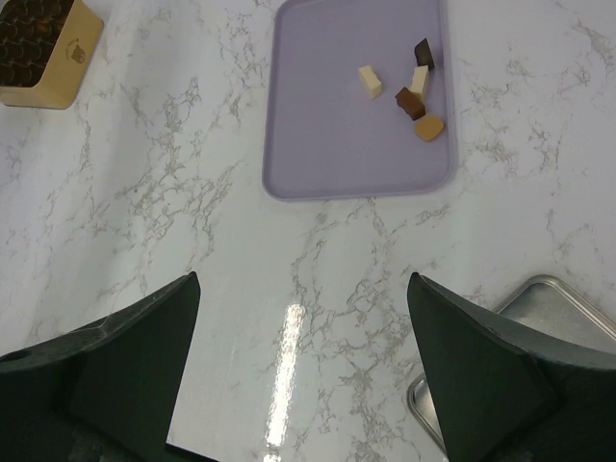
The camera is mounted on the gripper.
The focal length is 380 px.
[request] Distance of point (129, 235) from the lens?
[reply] 51.9 centimetres
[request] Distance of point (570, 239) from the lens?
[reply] 35.8 centimetres
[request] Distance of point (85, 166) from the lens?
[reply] 57.9 centimetres
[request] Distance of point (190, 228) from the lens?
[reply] 49.2 centimetres
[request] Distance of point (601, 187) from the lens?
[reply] 36.2 centimetres
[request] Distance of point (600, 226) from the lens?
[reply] 35.3 centimetres
